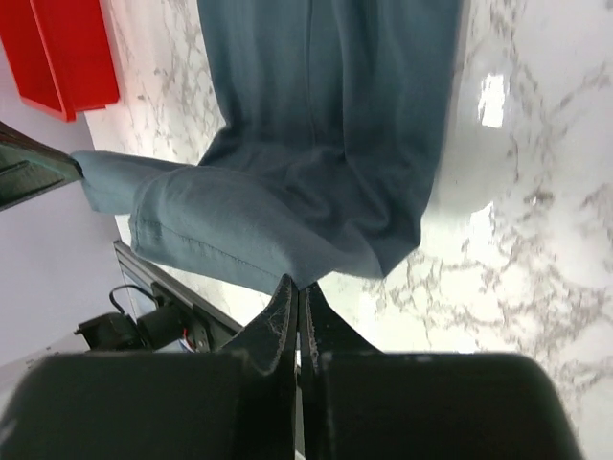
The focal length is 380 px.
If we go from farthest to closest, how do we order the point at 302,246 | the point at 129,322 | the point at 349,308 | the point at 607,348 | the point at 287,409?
the point at 129,322, the point at 349,308, the point at 607,348, the point at 302,246, the point at 287,409

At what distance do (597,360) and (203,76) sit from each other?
0.368 m

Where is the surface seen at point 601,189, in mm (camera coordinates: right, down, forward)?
(130, -18, 162)

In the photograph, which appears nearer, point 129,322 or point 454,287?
point 454,287

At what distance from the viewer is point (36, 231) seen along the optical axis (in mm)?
733

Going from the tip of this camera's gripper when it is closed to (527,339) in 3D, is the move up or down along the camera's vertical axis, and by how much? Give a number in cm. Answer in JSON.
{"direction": "down", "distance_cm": 4.0}

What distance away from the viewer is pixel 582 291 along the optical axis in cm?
18.1

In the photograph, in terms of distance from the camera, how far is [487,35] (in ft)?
0.574

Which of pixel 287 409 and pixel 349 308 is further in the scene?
pixel 349 308

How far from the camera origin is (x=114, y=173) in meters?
0.253

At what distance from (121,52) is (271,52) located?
309mm

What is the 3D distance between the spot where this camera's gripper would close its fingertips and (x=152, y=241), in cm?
10.6

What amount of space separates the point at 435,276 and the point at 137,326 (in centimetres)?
50.3

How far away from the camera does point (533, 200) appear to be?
7.23 inches

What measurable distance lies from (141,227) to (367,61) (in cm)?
16.1

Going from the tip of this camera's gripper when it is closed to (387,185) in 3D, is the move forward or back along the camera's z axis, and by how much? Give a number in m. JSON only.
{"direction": "forward", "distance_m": 0.082}

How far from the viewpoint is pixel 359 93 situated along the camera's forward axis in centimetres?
22.5

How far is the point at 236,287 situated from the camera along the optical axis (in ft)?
1.501

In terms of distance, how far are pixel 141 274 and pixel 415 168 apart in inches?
26.42

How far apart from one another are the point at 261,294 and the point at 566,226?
0.306m

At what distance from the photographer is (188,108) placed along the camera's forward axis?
401 millimetres

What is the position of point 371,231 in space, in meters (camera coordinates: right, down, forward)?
(0.040, 0.000, 0.226)

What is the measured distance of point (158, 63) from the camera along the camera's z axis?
416mm

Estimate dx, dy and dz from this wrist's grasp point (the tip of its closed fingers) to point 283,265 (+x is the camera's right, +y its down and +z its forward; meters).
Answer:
(-0.007, -0.007, 0.000)

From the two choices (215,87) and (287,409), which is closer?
(287,409)

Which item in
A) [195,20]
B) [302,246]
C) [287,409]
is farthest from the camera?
[195,20]

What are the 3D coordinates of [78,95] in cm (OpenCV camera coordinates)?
(-29.6, -17.7, 48.3)
